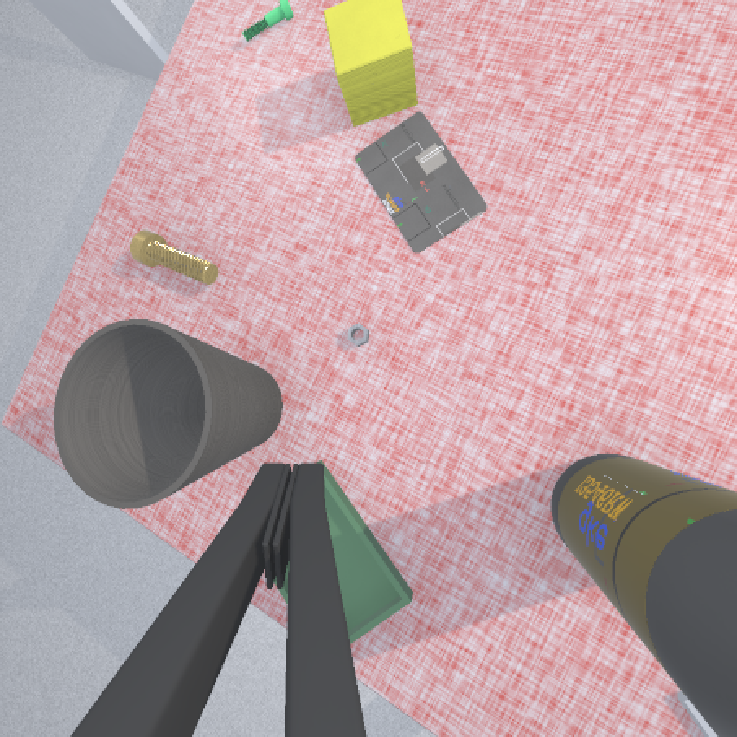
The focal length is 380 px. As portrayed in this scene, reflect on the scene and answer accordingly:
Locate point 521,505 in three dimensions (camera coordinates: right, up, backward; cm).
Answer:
(8.9, -7.9, -23.0)

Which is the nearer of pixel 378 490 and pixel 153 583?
pixel 378 490

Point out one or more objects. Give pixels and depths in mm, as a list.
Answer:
- cup (156,412): 229 mm
- block (373,54): 218 mm
- card (420,183): 254 mm
- bolt (183,262): 265 mm
- nut (352,334): 252 mm
- bottle (705,597): 100 mm

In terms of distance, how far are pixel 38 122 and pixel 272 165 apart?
1957 millimetres

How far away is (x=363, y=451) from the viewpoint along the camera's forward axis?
0.250 meters

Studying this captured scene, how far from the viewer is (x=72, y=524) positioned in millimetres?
1315

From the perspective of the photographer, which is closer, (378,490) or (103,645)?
(378,490)

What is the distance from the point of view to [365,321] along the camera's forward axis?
10.06 inches

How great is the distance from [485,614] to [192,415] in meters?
0.220

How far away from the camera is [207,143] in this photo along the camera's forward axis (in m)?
0.290

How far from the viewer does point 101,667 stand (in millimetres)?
1253

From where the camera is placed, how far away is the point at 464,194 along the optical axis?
0.247m

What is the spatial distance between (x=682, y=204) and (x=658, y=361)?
92 millimetres

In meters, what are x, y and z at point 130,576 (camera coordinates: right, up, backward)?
(-0.792, -0.687, -1.255)

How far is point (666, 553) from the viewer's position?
11.8 centimetres

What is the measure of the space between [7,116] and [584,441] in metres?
2.369

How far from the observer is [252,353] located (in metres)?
0.270
